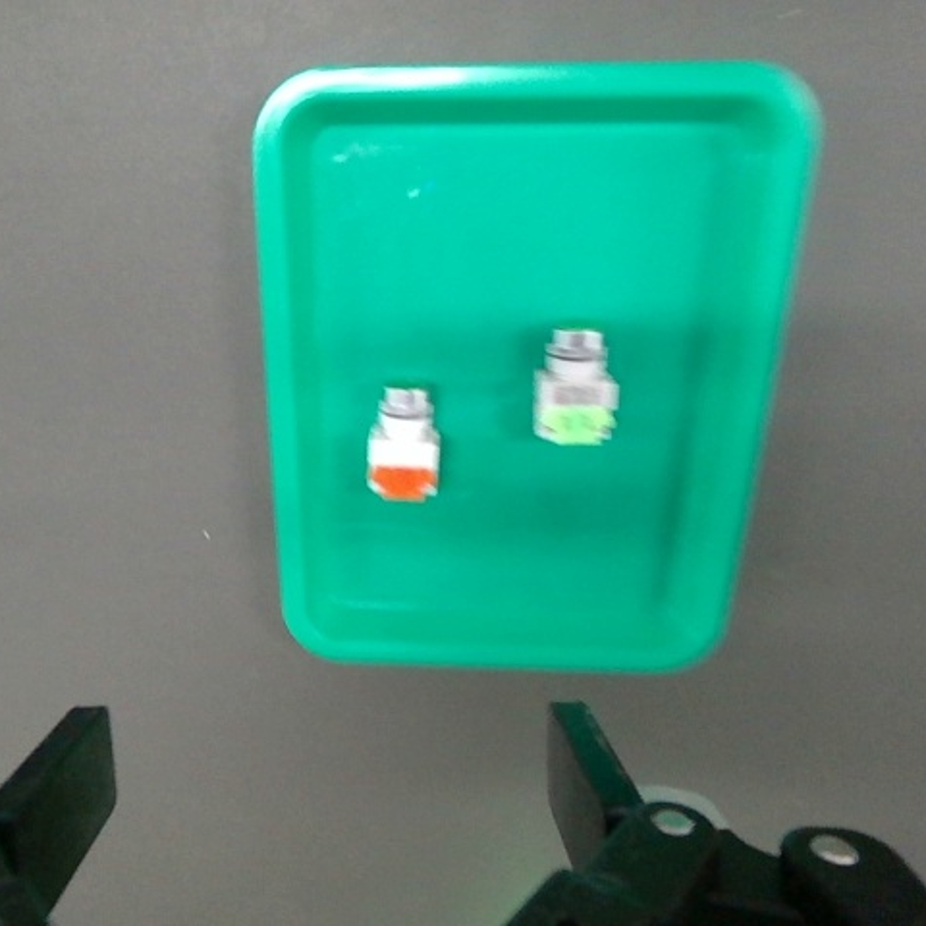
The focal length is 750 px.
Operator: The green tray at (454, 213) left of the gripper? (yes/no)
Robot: No
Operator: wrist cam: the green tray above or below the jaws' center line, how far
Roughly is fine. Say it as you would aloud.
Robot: Eighteen centimetres up
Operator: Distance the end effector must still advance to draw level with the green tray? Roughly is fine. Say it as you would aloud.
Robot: Twenty-four centimetres
